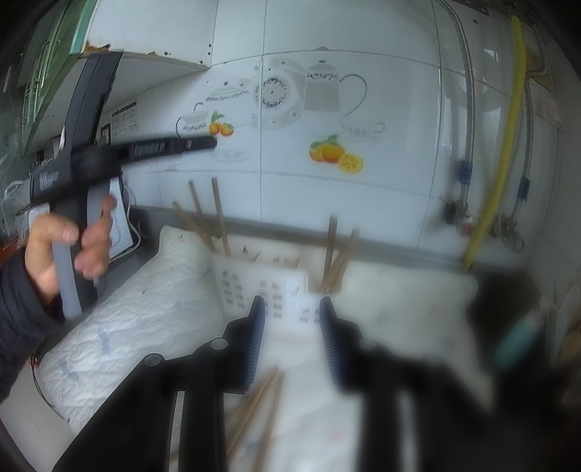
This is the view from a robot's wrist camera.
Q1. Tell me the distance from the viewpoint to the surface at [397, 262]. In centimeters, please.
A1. 39.6

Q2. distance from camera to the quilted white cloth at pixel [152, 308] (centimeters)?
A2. 37.1

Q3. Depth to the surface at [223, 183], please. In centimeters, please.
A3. 47.9

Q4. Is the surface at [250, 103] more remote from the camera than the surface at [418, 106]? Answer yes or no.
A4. Yes

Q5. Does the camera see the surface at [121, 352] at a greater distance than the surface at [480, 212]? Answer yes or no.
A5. No

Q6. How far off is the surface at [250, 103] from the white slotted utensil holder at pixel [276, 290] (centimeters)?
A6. 35.3

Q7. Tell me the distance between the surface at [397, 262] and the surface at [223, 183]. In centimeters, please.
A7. 40.1

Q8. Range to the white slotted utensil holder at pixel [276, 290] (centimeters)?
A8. 29.9

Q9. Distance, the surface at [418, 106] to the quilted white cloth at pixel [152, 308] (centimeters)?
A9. 62.1

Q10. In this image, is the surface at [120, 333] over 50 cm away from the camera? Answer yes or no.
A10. No

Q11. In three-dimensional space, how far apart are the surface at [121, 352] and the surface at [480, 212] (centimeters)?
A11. 70.4

